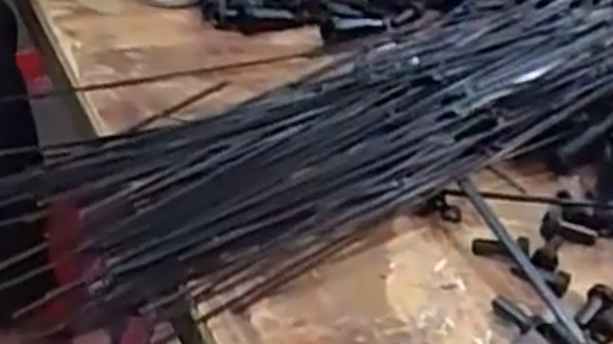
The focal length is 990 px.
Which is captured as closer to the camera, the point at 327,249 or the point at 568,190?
the point at 327,249

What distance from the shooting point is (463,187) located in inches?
27.73

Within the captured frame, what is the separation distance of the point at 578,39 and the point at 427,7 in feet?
0.518

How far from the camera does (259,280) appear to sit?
0.611 m

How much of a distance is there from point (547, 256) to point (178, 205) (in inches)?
9.73

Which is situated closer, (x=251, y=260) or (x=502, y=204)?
(x=251, y=260)

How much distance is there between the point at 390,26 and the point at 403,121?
0.204 m

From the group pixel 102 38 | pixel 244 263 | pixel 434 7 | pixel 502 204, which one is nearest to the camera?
pixel 244 263

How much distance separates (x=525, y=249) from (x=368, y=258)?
0.350ft

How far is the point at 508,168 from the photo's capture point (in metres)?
0.762

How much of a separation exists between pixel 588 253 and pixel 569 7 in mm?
277

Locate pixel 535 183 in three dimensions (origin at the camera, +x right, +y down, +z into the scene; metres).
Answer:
(0.171, 0.009, 0.755)

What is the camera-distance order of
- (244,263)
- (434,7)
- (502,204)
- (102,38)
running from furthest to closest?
(434,7)
(102,38)
(502,204)
(244,263)

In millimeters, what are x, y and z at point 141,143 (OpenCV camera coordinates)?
(-117, -21, 696)

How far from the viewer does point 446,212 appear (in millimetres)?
702

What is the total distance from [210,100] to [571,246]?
0.287 meters

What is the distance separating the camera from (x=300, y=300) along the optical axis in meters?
0.613

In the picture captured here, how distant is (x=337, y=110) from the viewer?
0.752 m

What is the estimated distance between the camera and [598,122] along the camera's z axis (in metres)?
0.791

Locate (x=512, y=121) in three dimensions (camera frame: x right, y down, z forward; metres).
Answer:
(0.152, -0.038, 0.744)

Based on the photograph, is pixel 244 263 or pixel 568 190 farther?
pixel 568 190

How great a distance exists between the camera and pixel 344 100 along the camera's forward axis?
760 millimetres

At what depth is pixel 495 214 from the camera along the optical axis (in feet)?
2.302
